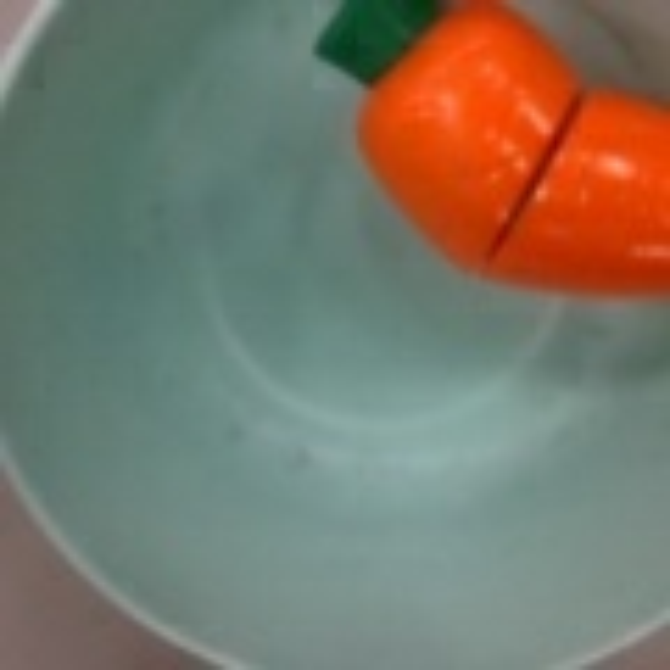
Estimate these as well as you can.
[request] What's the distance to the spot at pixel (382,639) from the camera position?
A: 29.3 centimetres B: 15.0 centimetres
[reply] B: 15.0 centimetres
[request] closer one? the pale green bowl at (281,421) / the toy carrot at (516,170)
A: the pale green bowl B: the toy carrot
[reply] B: the toy carrot
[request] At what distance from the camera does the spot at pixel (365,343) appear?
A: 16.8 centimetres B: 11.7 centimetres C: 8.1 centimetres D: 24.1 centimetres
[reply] A: 16.8 centimetres
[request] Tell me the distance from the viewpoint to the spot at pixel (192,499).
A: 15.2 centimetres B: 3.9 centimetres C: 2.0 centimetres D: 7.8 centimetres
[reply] A: 15.2 centimetres
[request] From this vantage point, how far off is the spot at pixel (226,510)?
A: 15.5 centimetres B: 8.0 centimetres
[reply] A: 15.5 centimetres
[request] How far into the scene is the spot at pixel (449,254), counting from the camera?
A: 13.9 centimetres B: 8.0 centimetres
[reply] A: 13.9 centimetres
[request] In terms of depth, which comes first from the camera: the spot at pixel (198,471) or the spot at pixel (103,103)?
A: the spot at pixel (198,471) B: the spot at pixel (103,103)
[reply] B: the spot at pixel (103,103)
